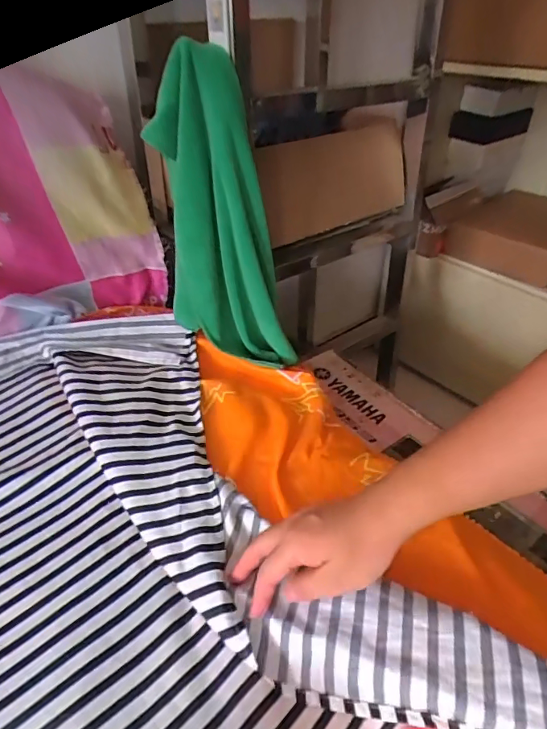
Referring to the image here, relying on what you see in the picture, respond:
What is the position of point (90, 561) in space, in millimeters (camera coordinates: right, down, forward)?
(-176, 189, 448)

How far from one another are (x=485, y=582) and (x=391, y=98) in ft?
2.017

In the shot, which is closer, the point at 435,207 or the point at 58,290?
the point at 58,290

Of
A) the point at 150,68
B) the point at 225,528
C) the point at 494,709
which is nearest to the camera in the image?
the point at 494,709

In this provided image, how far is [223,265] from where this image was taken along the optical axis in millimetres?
600

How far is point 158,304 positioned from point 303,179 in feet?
1.040

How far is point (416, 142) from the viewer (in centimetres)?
78.7

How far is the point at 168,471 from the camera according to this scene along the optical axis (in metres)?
0.508

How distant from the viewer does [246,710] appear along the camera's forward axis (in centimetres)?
35.3

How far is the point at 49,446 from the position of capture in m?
0.543

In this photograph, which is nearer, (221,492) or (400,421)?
(221,492)

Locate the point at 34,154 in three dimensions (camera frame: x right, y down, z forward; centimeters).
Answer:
(-29.6, -26.1, 57.7)

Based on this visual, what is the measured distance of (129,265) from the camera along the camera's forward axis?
73.1cm

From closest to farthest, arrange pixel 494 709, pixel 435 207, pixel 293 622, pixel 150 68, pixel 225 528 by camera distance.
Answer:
pixel 494 709, pixel 293 622, pixel 225 528, pixel 150 68, pixel 435 207

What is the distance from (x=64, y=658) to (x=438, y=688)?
11.69 inches

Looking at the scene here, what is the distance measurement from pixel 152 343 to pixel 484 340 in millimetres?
882

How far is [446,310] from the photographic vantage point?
3.971 feet

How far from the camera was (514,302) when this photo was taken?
1105mm

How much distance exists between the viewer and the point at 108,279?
0.717 meters

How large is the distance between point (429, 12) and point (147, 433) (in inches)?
35.50

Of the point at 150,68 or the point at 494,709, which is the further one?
the point at 150,68

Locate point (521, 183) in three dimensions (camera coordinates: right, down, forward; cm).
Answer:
(67.9, -49.6, 127.4)

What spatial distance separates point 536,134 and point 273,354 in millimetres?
1086
